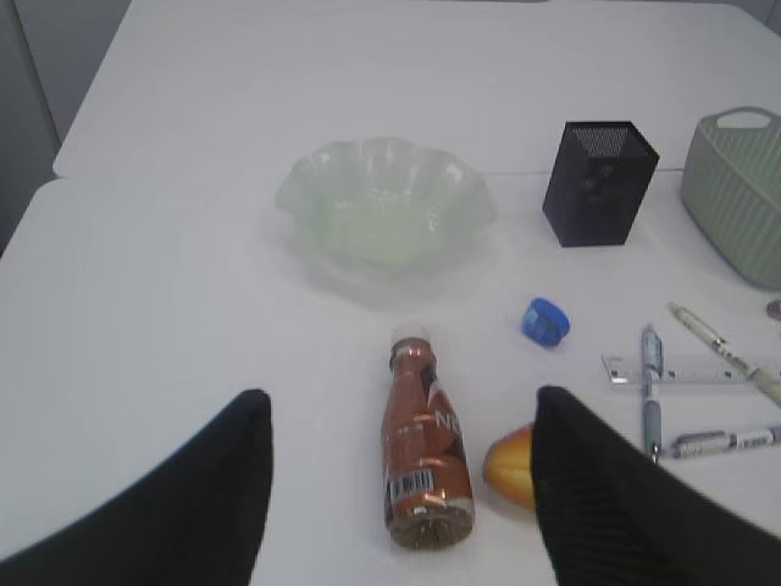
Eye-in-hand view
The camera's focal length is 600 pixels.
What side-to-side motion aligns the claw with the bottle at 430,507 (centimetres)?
Right: 2.0 cm.
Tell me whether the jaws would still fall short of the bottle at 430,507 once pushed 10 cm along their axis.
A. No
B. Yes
B
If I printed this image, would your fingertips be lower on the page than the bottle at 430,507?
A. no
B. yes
A
